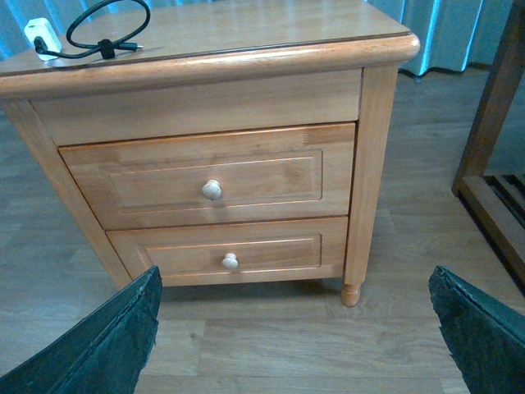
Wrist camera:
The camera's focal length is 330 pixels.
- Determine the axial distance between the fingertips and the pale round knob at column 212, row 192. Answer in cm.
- 29.5 centimetres
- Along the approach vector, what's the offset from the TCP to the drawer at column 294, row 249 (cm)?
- 33.8 centimetres
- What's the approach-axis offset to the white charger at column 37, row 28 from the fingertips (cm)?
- 32.1 centimetres
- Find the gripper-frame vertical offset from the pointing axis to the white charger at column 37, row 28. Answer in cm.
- up by 5.6 centimetres
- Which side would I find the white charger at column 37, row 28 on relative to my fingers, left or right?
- left
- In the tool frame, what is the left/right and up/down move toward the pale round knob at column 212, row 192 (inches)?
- left by 3.0 inches and down by 5.2 inches
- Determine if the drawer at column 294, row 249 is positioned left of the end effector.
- no
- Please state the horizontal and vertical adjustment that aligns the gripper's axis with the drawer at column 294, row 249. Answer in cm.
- right by 4.0 centimetres and down by 26.0 centimetres
